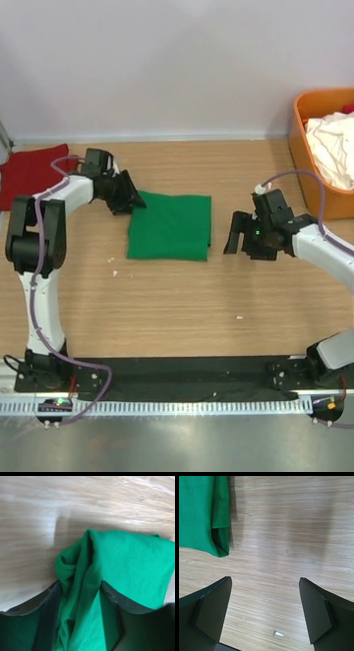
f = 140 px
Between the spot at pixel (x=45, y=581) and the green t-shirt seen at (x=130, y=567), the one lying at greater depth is the green t-shirt seen at (x=130, y=567).
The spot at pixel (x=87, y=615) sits 0.151 meters from the camera.
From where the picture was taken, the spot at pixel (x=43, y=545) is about 0.121 meters away.
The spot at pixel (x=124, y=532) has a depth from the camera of 0.166 meters.
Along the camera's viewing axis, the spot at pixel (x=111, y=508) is 0.149 meters out.
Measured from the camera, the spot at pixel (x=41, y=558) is 0.126 meters away.
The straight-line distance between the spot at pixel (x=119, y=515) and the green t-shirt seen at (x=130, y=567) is 0.069 meters.
